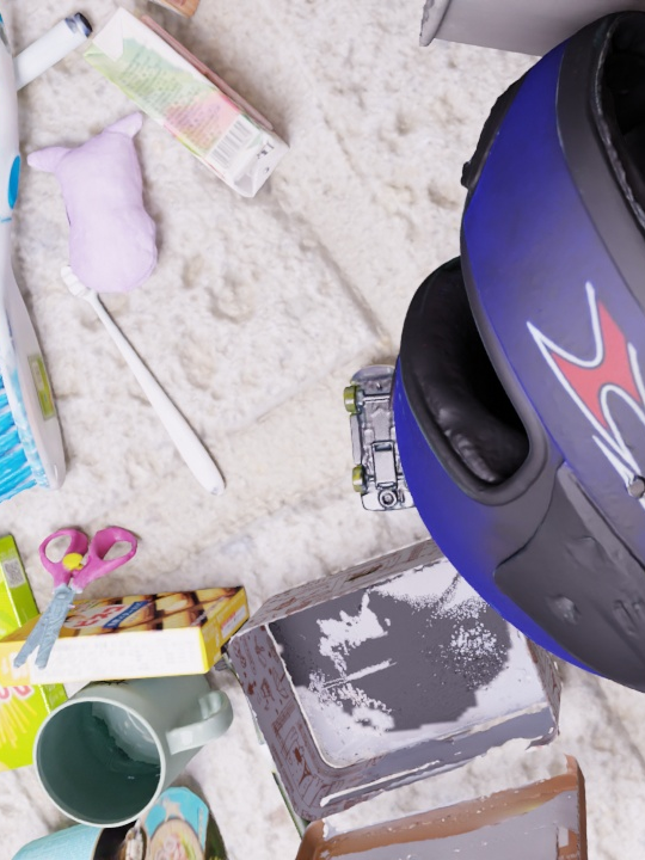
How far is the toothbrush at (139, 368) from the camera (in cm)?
71.6
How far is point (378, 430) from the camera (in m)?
0.66
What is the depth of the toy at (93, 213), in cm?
69.5
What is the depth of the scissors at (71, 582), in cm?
68.9
